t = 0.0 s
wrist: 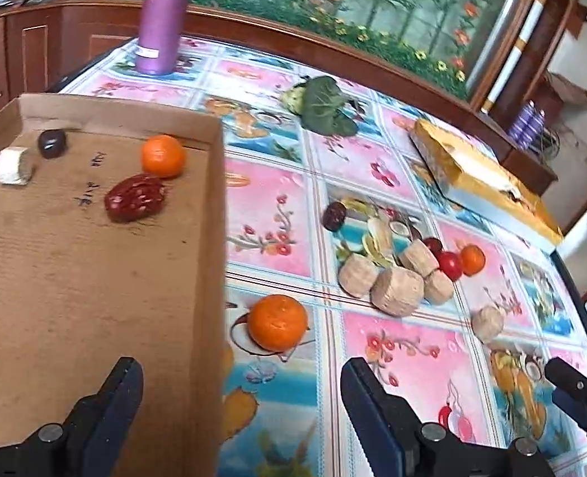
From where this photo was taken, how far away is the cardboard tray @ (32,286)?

15.5 centimetres

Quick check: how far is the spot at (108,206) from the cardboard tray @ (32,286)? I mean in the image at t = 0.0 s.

7.2 centimetres

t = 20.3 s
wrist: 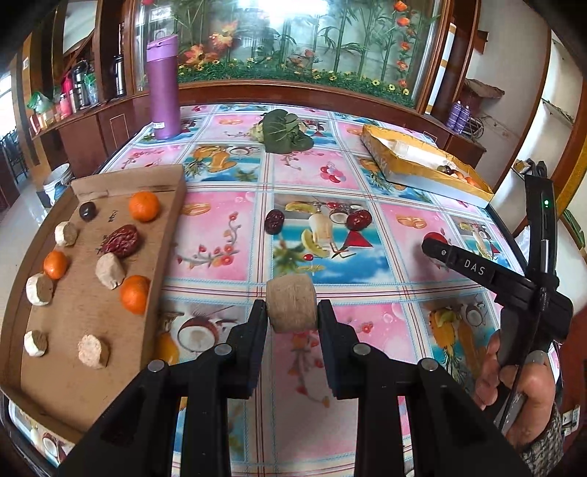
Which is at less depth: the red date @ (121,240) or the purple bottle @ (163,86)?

the red date

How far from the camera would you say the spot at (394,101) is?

109.0 centimetres

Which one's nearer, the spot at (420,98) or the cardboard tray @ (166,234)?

the cardboard tray @ (166,234)

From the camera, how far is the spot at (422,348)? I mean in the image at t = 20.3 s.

16.7 centimetres

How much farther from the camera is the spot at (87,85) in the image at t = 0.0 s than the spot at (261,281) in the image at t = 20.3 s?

14.4 centimetres

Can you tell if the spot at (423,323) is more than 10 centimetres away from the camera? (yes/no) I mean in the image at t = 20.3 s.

yes

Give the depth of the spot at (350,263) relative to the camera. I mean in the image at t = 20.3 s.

22.3 centimetres

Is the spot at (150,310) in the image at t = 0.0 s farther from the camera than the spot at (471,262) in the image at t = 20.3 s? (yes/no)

yes

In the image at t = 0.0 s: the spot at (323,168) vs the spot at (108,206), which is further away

the spot at (323,168)

